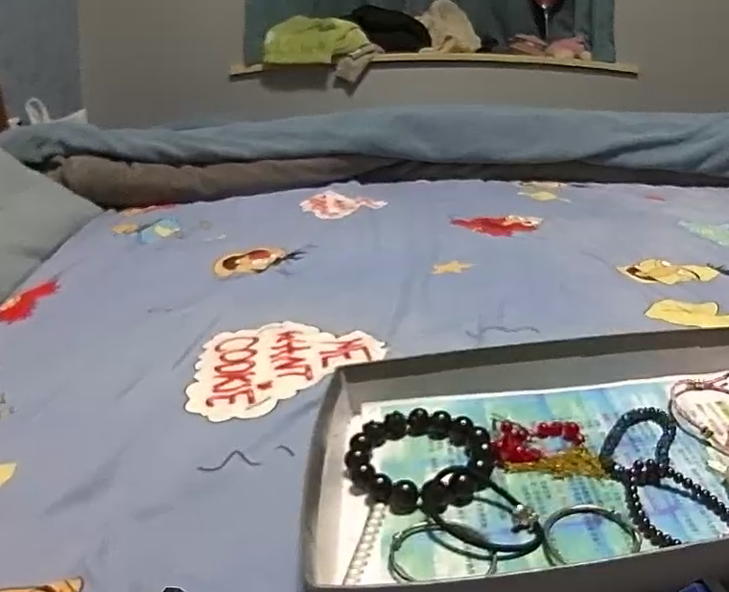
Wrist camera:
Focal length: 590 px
Q1. Say the depth of pixel (240, 242). Use cm. Roughly is fine.
A1. The camera sees pixel (240, 242) at a depth of 83 cm.

Q2. If I'm looking through this camera, how far away is pixel (401, 591) (cm)? Roughly is fine.
A2. From the viewpoint of this photo, pixel (401, 591) is 19 cm away.

Q3. Let me know the depth of pixel (246, 584). Use cm. Roughly is fine.
A3. The scene depth at pixel (246, 584) is 24 cm.

